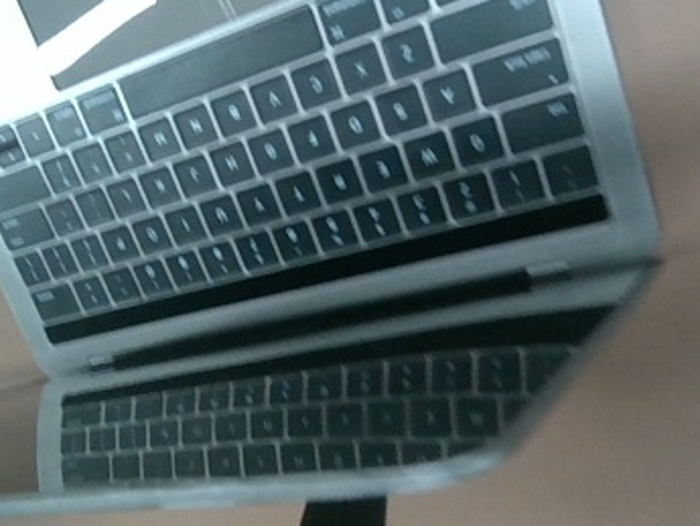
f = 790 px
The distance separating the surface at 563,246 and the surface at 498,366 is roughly 9.7 centimeters.
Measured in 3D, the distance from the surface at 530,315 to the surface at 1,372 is 29.8 centimeters.
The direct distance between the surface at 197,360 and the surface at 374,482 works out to 20.7 centimeters.
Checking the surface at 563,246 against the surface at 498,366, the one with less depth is the surface at 498,366.
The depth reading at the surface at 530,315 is 24.4 centimeters.
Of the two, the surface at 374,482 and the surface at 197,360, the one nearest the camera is the surface at 374,482.
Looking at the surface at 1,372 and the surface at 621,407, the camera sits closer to the surface at 621,407.
